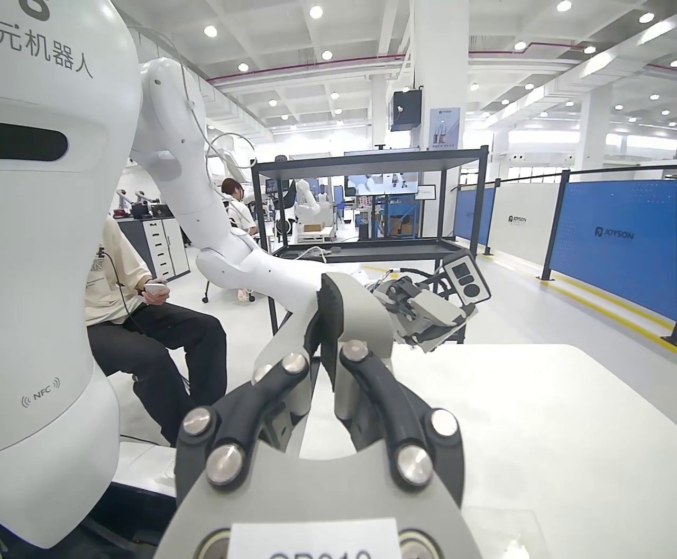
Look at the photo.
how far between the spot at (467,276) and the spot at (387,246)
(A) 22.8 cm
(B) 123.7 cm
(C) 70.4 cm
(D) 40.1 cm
(C) 70.4 cm

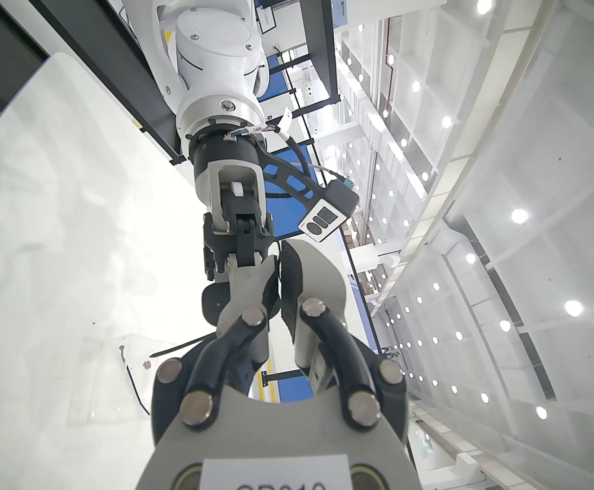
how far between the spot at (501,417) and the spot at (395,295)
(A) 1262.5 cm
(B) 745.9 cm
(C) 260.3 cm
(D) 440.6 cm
(C) 260.3 cm

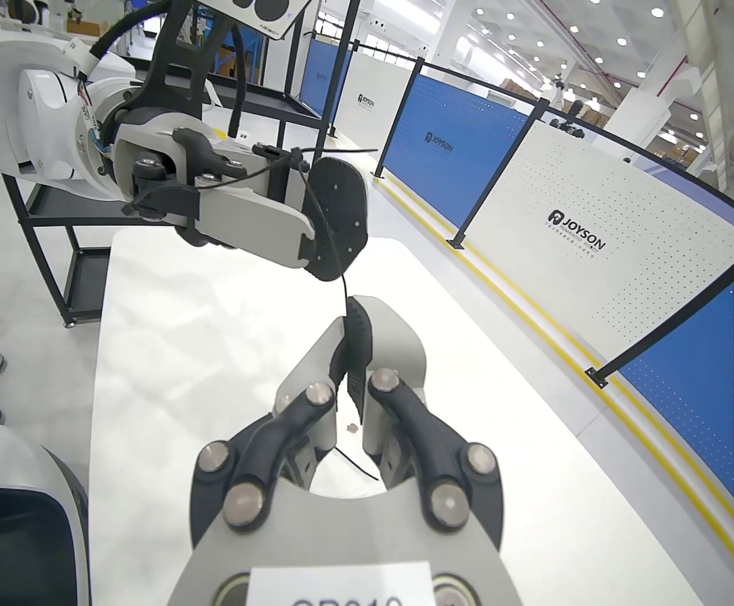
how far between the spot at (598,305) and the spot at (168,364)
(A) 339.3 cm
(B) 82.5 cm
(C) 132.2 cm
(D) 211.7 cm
(C) 132.2 cm

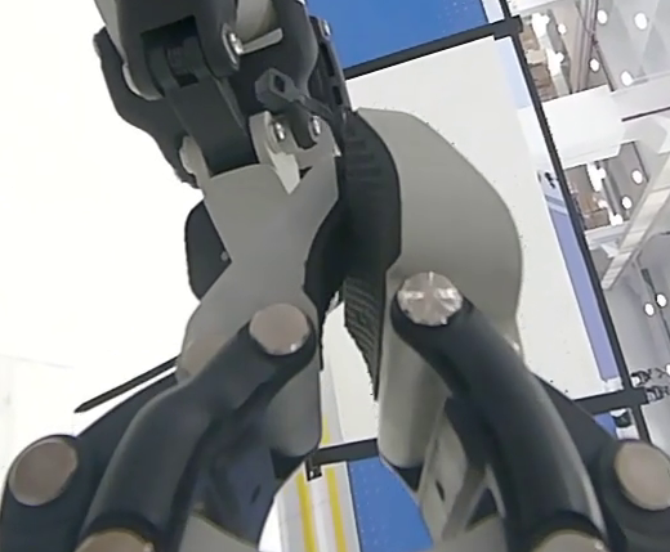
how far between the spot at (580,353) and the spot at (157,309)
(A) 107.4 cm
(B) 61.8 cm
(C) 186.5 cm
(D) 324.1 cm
(A) 107.4 cm

